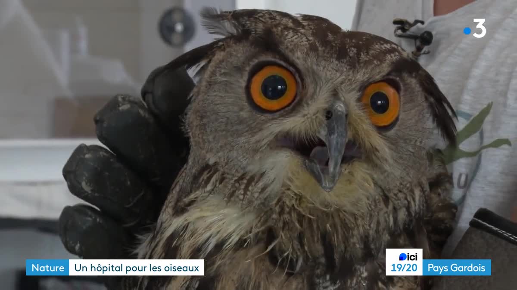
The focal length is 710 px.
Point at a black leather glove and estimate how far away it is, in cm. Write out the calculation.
Pixel: (127, 169)
Edges: (83, 257), (178, 70)
Apparent size = sqrt((178 - 83)^2 + (257 - 70)^2) = 210 px
Real size ≈ 13.1 cm
Distance from the camera = focal length * real size / apparent size = 710 * 13.1 / 210 = 44.3 cm
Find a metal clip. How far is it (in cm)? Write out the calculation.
Pixel: (417, 38)
Edges: (395, 18), (428, 50)
Apparent size = sqrt((428 - 395)^2 + (50 - 18)^2) = 46 px
Real size ≈ 2.9 cm
Distance from the camera = focal length * real size / apparent size = 710 * 2.9 / 46 = 44.8 cm
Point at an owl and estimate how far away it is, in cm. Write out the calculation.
Pixel: (304, 158)
Edges: (126, 288), (423, 71)
Apparent size = sqrt((423 - 126)^2 + (288 - 71)^2) = 368 px
Real size ≈ 18.7 cm
Distance from the camera = focal length * real size / apparent size = 710 * 18.7 / 368 = 36.1 cm
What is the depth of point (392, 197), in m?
0.38
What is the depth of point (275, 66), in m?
0.35
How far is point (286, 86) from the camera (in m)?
0.35
